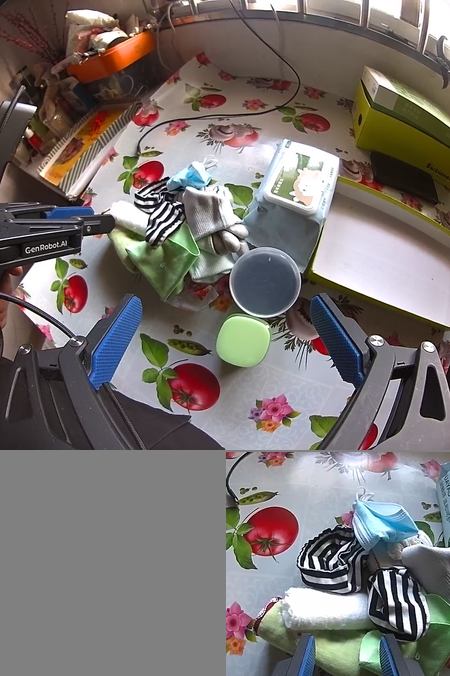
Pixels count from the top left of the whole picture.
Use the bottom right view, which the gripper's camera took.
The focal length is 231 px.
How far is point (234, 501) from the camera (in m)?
0.270
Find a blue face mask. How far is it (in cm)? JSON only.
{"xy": [381, 522], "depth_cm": 20.7}
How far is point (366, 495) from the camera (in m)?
0.280
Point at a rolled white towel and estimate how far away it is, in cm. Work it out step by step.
Pixel: (324, 608)
Edge pixels: (326, 630), (327, 592)
Size in pixels = √((327 - 326)² + (630 - 592)²) = 38 px
Physical size ≈ 3.2 cm
Distance = focal length × physical size / size in pixels = 231 × 3.2 / 38 = 19.5 cm
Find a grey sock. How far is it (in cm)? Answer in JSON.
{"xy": [444, 563], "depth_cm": 17.5}
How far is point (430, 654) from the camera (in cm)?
18.4
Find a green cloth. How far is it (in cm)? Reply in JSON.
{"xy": [370, 651], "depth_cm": 17.6}
